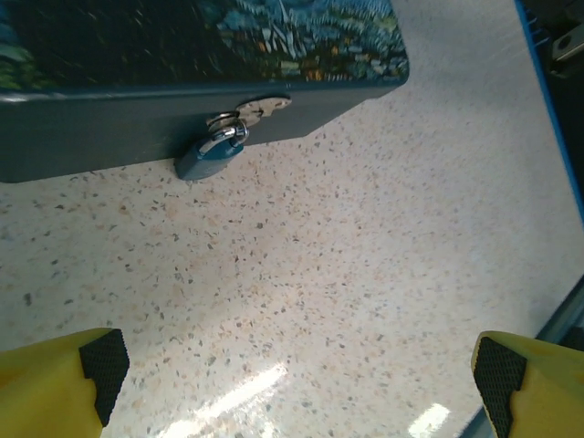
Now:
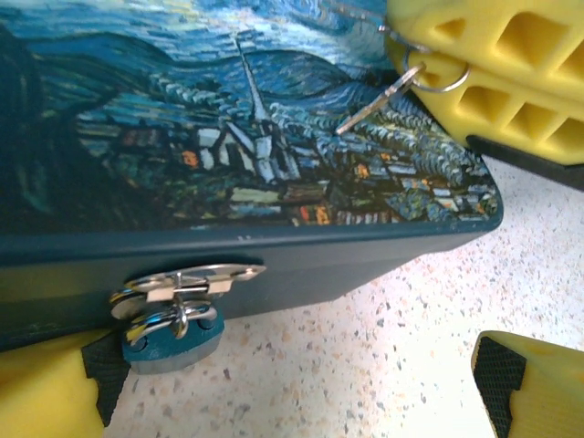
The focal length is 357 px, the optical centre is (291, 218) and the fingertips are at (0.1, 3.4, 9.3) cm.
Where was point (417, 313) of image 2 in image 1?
[344, 146]
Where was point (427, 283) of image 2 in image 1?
[356, 130]
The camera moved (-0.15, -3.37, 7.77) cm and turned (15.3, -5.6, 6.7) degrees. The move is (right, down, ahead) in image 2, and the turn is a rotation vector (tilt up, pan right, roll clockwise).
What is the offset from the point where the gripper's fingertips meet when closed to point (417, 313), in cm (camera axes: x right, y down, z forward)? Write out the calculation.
In image 1: (344, 146)
Lens distortion: small
Corrected for the turn = (344, 146) rotated by (-15.3, 5.6, -6.7) degrees = (376, 234)
Shift in y = 234 − 313 = -79 px
Pixels from centre = 234 − 218 = 16 px
Depth = (focal length × move down − pixels from centre × move ahead) ÷ shift = (357 × (-3.37) − 16 × 7.77) ÷ (-79) = (-1203.09 − 124.32) ÷ (-79) = -1327.41 ÷ (-79) = 16.8 cm
Right of the camera = (x − centre x) × depth ÷ focal length = (417 − 291) × 16.8 ÷ 357 = 5.9 cm
Down from the camera = (y − centre y) × depth ÷ focal length = (313 − 218) × 16.8 ÷ 357 = 4.5 cm
Offset = (right, down, depth) − fingertips = (5.9, 4.5, 16.8) − (0.1, 3.4, 9.3) = (5.8, 1.1, 7.5) cm
Is that point where the fingertips would close? no
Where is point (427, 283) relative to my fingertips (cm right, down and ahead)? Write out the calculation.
In image 1: (356, 130)
Lens distortion: small
Corrected for the turn = (356, 130) rotated by (-15.3, 5.6, -6.7) degrees = (385, 217)
Shift in y = 217 − 283 = -66 px
Pixels from centre = 217 − 218 = -1 px
Depth = (focal length × move down − pixels from centre × move ahead) ÷ shift = (357 × (-3.37) − (-1) × 7.77) ÷ (-66) = (-1203.09 − (-7.77)) ÷ (-66) = -1195.32 ÷ (-66) = 18.1 cm
Right of the camera = (x − centre x) × depth ÷ focal length = (427 − 291) × 18.1 ÷ 357 = 6.9 cm
Down from the camera = (y − centre y) × depth ÷ focal length = (283 − 218) × 18.1 ÷ 357 = 3.3 cm
Offset = (right, down, depth) − fingertips = (6.9, 3.3, 18.1) − (0.1, 3.4, 9.3) = (6.8, -0.1, 8.8) cm
Is that point where the fingertips would close? no
